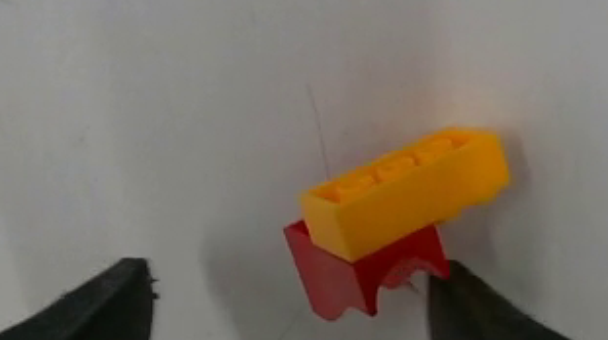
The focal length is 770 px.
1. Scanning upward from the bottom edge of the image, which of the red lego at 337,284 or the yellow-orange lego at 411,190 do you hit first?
the red lego
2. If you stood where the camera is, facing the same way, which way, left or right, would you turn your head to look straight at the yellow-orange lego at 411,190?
right
